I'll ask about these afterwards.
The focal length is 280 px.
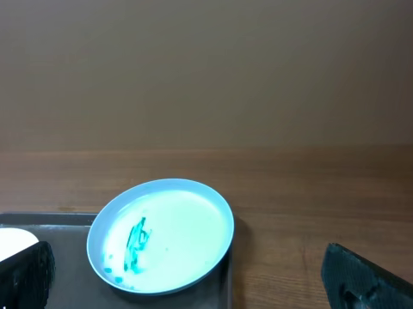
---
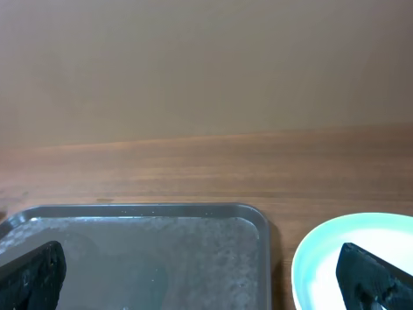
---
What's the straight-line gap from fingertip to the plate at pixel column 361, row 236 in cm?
About 26.7 centimeters from the plate at pixel column 361, row 236.
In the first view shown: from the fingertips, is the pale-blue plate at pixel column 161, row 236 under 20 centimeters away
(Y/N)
N.
